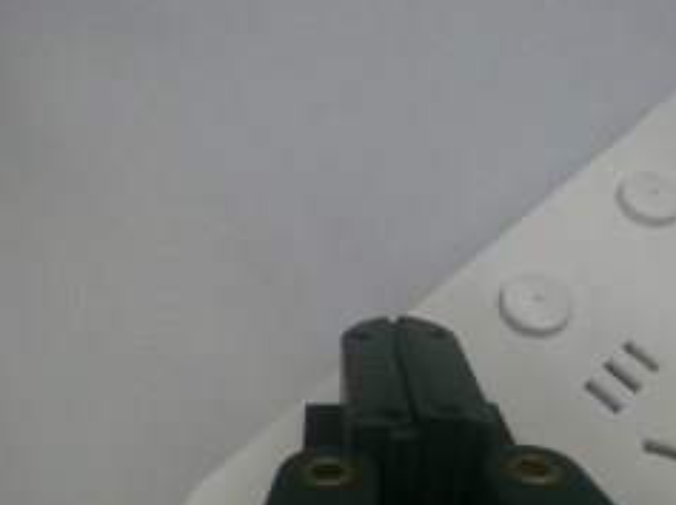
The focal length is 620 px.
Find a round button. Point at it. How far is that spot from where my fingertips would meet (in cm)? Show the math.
Where the fingertips would meet: at (375, 378), depth ≈ 11.2 cm
Round button: at (534, 298), depth ≈ 12.6 cm
Ahead = object depth - fingertip depth = 12.6 - 11.2 = 1.4 cm
Right of the fingertips ≈ 3.4 cm
Down from the fingertips ≈ -1.5 cm
Distance = sqrt(ahead^2 + right^2 + down^2) = sqrt(1.4^2 + 3.4^2 + (-1.5)^2) = 4.0 cm
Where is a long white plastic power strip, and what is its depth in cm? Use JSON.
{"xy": [663, 315], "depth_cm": 12.5}
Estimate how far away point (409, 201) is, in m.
0.183
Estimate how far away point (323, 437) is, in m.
0.085
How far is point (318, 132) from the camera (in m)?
0.197
